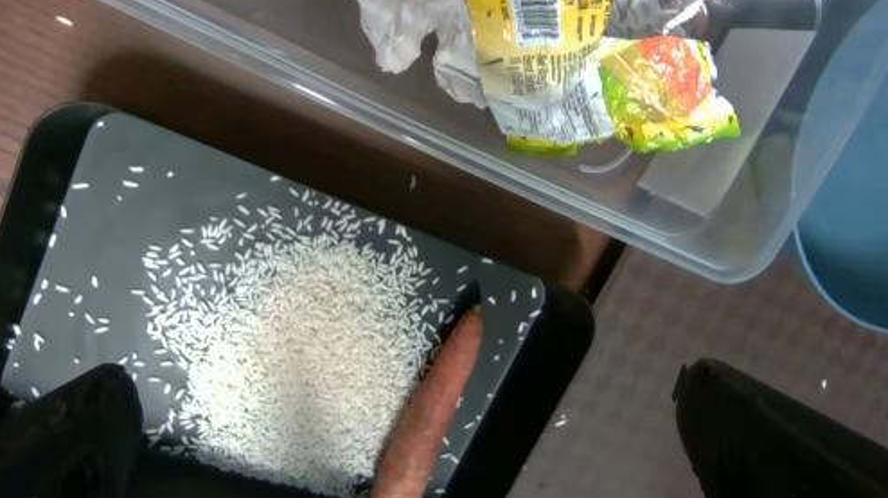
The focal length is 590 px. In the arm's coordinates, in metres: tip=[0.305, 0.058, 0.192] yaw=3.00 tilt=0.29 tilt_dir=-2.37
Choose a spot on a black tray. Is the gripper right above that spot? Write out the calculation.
Black tray: pixel (88, 139)
Spot straight below the gripper: (327, 162)
Offset right in the picture ≈ -0.108 m
Offset up in the picture ≈ 0.014 m
Picture right, in the arm's axes = (cos(yaw), sin(yaw)) = (cos(3.00), sin(3.00)) = (-0.990, 0.141)
Picture up, in the arm's axes = (-sin(yaw), cos(yaw)) = (-0.141, -0.990)
Move = offset right × picture right + offset up × picture up = -0.108 × (-0.990, 0.141) + 0.014 × (-0.141, -0.990) = (0.105, -0.029) m
Target = tip + move = (0.305, 0.058) + (0.105, -0.029) = (0.410, 0.029) m
Length of the move = √(0.105² + (-0.029)²) = 0.109 m
Lined up (within 0.02 m)? 0.109 ≥ 0.02, so no
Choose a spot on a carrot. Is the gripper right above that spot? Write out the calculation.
Carrot: pixel (425, 421)
Spot straight below the gripper: (327, 162)
Offset right in the picture ≈ 0.048 m
Offset up in the picture ≈ -0.138 m
Picture right, in the arm's axes = (cos(yaw), sin(yaw)) = (cos(3.00), sin(3.00)) = (-0.990, 0.141)
Picture up, in the arm's axes = (-sin(yaw), cos(yaw)) = (-0.141, -0.990)
Move = offset right × picture right + offset up × picture up = 0.048 × (-0.990, 0.141) + (-0.138) × (-0.141, -0.990) = (-0.028, 0.143) m
Target = tip + move = (0.305, 0.058) + (-0.028, 0.143) = (0.277, 0.201) m
Length of the move = √((-0.028)² + 0.143²) = 0.146 m
Lined up (within 0.02 m)? 0.146 ≥ 0.02, so no
